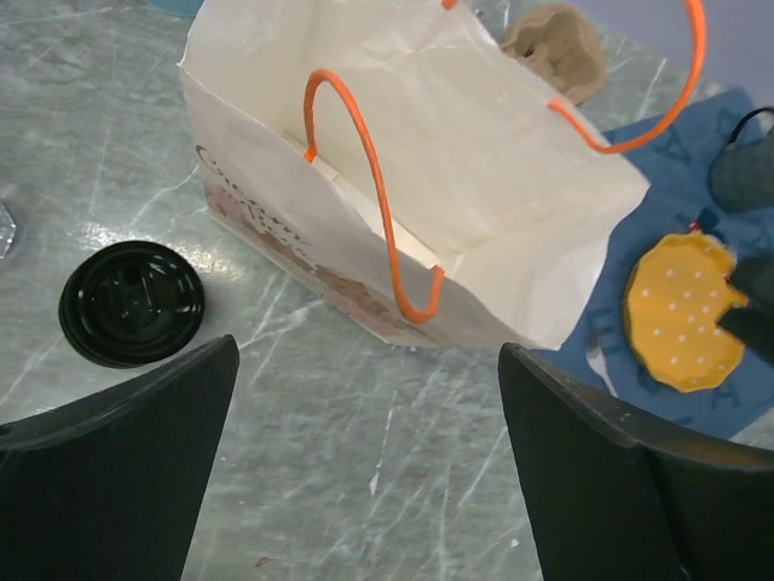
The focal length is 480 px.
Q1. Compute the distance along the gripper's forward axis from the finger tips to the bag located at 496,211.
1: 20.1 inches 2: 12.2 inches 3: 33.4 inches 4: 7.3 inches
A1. 4

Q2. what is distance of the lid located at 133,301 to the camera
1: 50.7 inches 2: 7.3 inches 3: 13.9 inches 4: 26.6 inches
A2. 3

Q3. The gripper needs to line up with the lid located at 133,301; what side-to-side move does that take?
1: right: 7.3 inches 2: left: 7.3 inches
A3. 2

